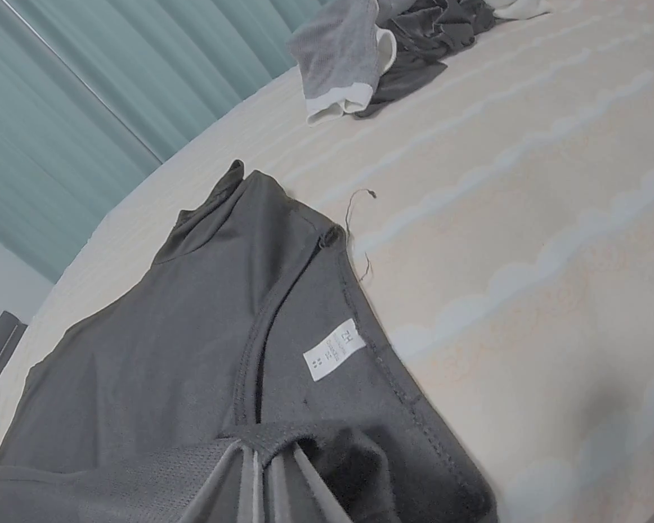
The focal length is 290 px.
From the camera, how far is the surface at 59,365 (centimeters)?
29.0

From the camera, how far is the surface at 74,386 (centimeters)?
23.1

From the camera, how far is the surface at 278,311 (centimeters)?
18.3

